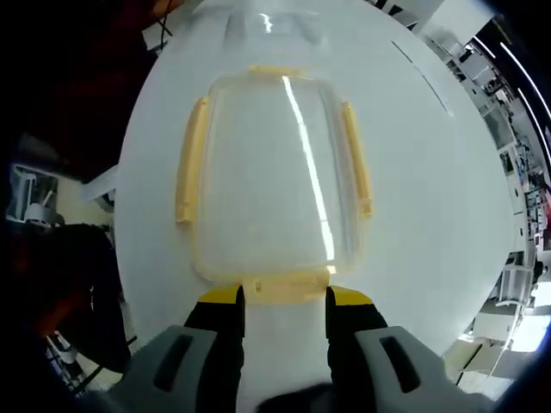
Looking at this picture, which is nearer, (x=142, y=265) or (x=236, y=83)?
(x=142, y=265)

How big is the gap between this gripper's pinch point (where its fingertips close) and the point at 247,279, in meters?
0.04

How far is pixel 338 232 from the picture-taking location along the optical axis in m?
0.16

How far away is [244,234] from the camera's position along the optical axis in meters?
0.14

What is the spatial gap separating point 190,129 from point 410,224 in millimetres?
253

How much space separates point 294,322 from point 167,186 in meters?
0.17

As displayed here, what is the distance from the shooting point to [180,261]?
0.426 feet

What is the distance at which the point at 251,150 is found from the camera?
0.520ft

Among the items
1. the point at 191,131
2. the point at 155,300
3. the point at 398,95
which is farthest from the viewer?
the point at 398,95

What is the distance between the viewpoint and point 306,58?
19.6 centimetres

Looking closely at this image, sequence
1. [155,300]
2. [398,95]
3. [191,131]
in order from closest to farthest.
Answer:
1. [155,300]
2. [191,131]
3. [398,95]

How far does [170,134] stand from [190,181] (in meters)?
0.07

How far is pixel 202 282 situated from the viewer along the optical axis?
0.13 meters

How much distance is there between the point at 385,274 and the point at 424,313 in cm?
11.0

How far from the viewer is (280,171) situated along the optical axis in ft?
0.52

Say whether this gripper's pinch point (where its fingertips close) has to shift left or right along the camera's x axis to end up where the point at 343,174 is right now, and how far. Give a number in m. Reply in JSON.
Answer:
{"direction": "right", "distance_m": 0.044}

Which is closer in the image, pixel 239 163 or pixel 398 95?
pixel 239 163

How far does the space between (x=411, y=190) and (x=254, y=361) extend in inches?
9.74

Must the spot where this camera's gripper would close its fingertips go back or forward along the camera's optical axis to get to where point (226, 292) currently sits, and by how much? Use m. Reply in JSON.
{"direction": "back", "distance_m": 0.034}

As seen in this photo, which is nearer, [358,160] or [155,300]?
[155,300]

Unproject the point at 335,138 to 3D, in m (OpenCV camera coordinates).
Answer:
(0.051, -0.074, 0.173)

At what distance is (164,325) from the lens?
116 mm

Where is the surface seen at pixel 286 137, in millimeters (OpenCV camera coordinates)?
(0, -70, 165)

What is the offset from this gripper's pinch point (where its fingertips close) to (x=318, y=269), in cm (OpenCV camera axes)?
(1.6, -0.4, 2.1)

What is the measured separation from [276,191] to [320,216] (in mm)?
44

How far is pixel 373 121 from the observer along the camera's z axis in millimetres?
187

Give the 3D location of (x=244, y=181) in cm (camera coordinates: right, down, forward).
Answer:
(-3.5, -2.4, 15.2)
